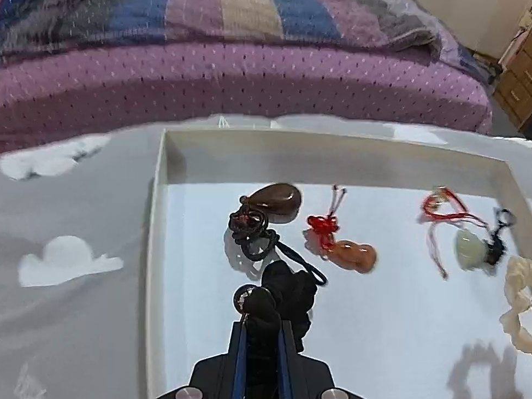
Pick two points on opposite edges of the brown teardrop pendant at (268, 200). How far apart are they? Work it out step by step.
Real size ≈ 4.3 cm
Edge pixels: (240, 200), (301, 200)
Size in the image = 301 - 240 = 61 px
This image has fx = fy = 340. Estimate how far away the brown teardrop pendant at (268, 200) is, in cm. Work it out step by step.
Distance from the camera = focal length × real size / size in the image = 340 × 4.3 / 61 = 24.0 cm
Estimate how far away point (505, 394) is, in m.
0.20
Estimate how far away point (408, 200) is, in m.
0.26
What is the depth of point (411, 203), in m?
0.26
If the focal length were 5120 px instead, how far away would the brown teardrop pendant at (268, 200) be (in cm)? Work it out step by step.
Distance from the camera = focal length × real size / size in the image = 5120 × 4.3 / 61 = 360.9 cm
